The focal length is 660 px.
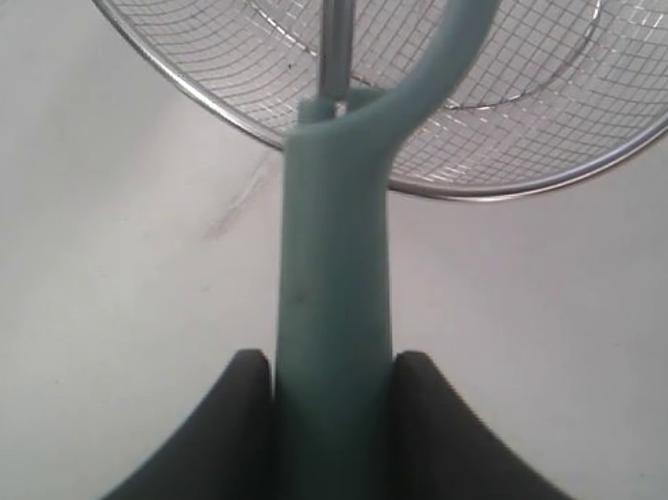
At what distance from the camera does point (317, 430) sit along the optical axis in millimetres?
100

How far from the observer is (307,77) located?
0.309 metres

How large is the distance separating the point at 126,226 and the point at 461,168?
17.7 centimetres

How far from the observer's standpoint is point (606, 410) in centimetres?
28.4

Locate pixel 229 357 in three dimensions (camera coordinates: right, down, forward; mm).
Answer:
(-51, 52, 327)

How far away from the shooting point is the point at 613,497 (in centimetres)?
28.3

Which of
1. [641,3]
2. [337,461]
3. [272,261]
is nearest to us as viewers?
[337,461]

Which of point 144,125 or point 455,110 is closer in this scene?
point 455,110

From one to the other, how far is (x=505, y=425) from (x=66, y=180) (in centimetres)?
24.9

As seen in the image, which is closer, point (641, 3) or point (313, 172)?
point (313, 172)

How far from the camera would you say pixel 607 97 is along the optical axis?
0.848 feet

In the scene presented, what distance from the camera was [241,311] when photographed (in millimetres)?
325

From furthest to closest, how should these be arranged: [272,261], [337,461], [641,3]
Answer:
[272,261] → [641,3] → [337,461]

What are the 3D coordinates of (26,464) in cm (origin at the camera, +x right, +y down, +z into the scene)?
(-16.2, 11.3, 35.6)

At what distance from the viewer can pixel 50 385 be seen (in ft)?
1.156

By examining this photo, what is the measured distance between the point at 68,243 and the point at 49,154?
0.049 metres

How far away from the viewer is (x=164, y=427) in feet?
1.100

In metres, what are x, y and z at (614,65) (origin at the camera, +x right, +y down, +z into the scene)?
(0.113, -0.075, 0.271)

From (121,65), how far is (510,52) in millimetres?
194

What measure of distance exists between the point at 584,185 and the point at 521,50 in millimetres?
64

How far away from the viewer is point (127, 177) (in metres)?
0.341

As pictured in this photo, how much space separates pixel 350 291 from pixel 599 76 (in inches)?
8.53

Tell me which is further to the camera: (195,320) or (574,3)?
(195,320)
